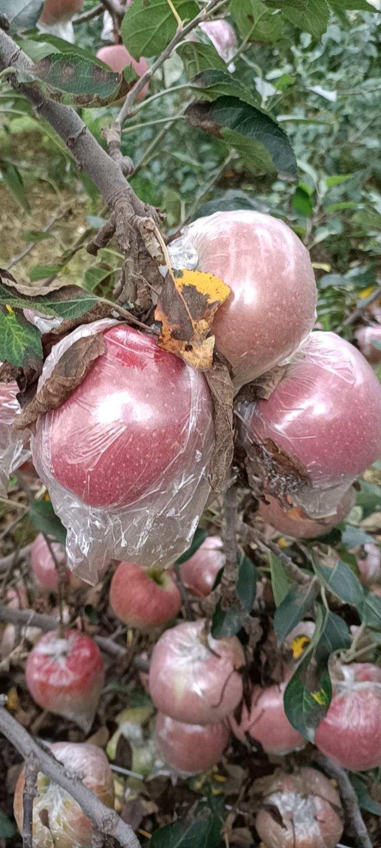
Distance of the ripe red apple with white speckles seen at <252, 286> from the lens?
It's 358 millimeters away.

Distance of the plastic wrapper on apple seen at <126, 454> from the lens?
It's 331 millimeters away.

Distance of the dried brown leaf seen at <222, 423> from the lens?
It's 350 millimeters away.

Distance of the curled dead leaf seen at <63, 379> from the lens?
It's 328 millimeters away.

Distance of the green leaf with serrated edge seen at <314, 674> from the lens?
It's 538 millimeters away.

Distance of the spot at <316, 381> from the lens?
It's 404 millimeters away.

